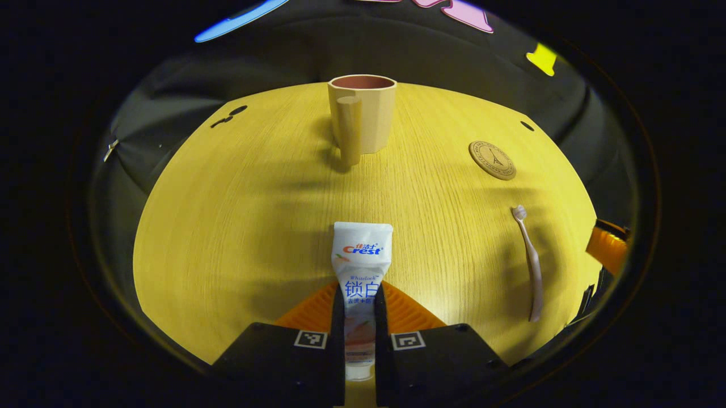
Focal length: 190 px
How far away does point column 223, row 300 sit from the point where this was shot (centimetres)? 14.1 centimetres
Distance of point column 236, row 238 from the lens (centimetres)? 18.5 centimetres
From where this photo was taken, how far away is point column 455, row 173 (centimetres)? 23.7 centimetres
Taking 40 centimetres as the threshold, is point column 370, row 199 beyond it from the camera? No
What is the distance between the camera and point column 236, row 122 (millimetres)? 322 millimetres
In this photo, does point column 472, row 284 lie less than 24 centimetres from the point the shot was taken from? Yes
